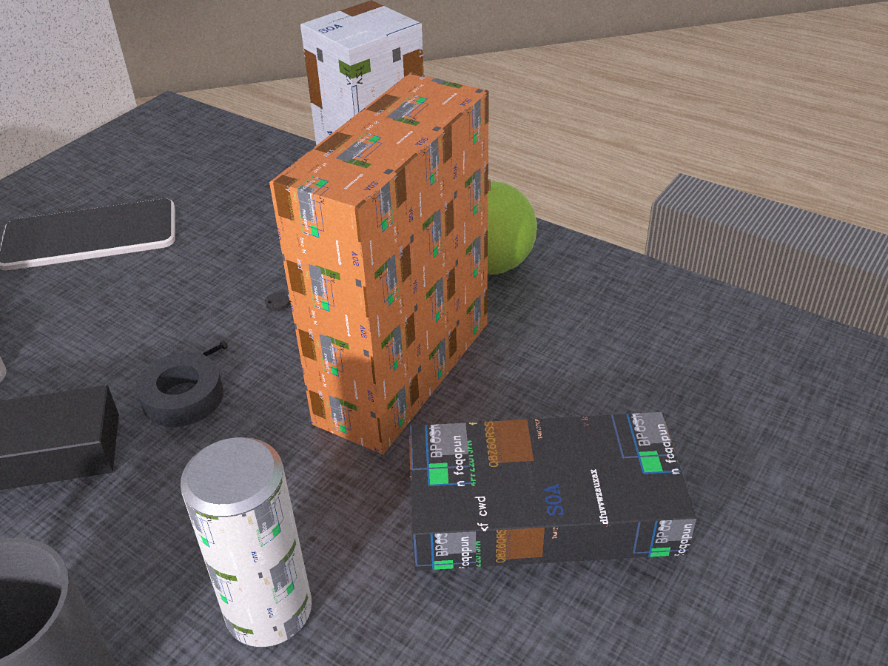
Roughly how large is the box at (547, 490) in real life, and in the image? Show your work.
Actual size ≈ 17.4 cm
Edges: (410, 498), (685, 483)
Size in pixels = √((685 − 410)² + (498 − 483)²) = 275 px
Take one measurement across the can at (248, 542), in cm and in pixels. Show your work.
Actual size ≈ 5.1 cm
Edges: (202, 554), (296, 530)
Size in pixels = √((296 − 202)² + (554 − 530)²) = 97 px
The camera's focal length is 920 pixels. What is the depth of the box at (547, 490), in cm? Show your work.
Distance = focal length × actual size ÷ size in pixels = 920 × 17.4 ÷ 275 = 58.2 cm
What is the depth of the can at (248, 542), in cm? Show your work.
Distance = focal length × actual size ÷ size in pixels = 920 × 5.1 ÷ 97 = 48.4 cm
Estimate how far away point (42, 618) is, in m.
0.532
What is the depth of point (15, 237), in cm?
86.1
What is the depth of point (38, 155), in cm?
108.3
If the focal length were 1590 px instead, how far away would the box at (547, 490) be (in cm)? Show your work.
Distance = focal length × actual size ÷ size in pixels = 1590 × 17.4 ÷ 275 = 100.6 cm
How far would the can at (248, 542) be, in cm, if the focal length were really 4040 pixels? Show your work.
Distance = focal length × actual size ÷ size in pixels = 4040 × 5.1 ÷ 97 = 212.4 cm
